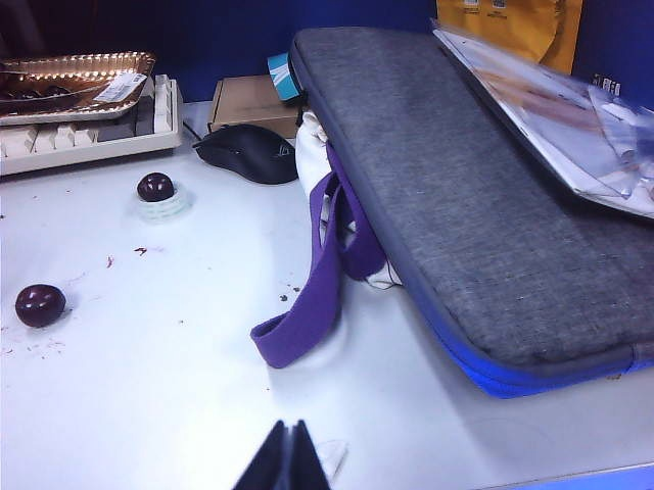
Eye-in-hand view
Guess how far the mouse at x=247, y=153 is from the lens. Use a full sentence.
From the lens, the mouse at x=247, y=153 is about 46.3 centimetres away.
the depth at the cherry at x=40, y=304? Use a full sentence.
The distance from the camera to the cherry at x=40, y=304 is 30.7 centimetres.
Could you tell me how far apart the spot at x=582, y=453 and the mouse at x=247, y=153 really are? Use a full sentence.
The distance from the spot at x=582, y=453 to the mouse at x=247, y=153 is 36.8 centimetres.
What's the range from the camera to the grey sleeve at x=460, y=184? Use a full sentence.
The picture puts the grey sleeve at x=460, y=184 at a depth of 29.7 centimetres.
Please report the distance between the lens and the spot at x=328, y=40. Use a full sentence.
From the viewpoint of this photo, the spot at x=328, y=40 is 44.9 centimetres away.
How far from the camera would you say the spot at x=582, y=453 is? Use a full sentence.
The spot at x=582, y=453 has a depth from the camera of 22.3 centimetres.
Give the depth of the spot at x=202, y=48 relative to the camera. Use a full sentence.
The camera sees the spot at x=202, y=48 at a depth of 64.8 centimetres.
